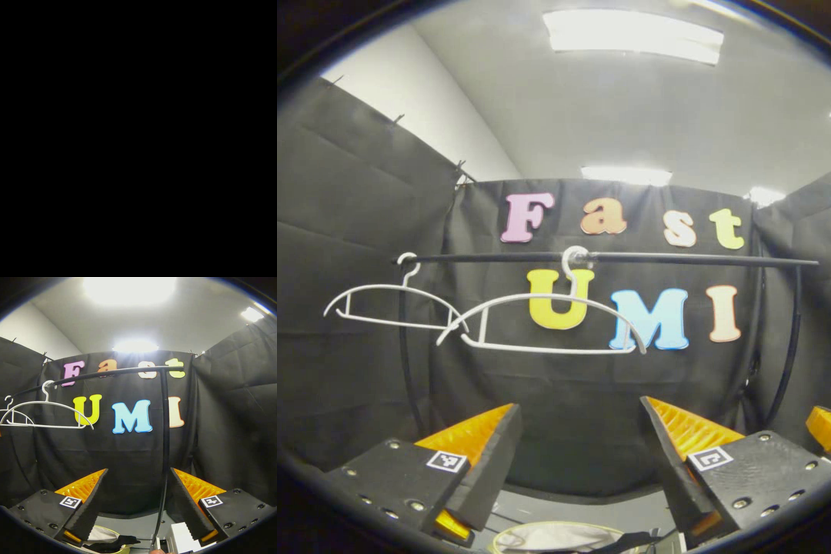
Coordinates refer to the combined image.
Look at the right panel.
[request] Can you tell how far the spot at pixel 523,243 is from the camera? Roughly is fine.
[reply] 1.4 metres or so.
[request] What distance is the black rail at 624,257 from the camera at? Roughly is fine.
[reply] It's about 0.4 metres away.
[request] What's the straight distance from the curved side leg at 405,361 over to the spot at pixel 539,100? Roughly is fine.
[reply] 2.9 metres or so.
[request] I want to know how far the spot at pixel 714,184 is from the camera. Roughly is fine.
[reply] Somewhere near 2.7 metres.
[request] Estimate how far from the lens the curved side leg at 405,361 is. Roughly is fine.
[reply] The depth is 0.6 metres.
